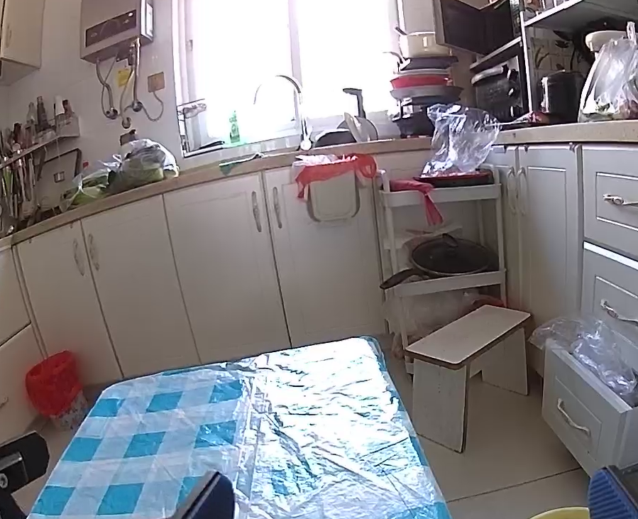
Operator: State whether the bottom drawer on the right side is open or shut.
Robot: The bottom drawer on the right is open.
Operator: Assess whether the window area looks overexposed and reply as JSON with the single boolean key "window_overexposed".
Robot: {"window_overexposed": true}
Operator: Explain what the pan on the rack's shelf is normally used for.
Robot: It is normally used for frying or cooking food on a stove.
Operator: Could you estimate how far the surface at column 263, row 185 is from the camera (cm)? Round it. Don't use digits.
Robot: one hundred forty-nine centimetres
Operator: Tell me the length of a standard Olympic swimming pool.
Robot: A standard Olympic swimming pool is 50 metres long.
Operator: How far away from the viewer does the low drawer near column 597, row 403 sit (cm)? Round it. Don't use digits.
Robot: sixty-five centimetres
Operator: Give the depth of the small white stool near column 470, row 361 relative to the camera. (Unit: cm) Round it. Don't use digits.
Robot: ninety-five centimetres
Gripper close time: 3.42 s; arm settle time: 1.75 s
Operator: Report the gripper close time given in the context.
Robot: The gripper close time is 3.42 s.
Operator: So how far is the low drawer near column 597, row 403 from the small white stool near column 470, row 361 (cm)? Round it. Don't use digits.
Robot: thirty-four centimetres
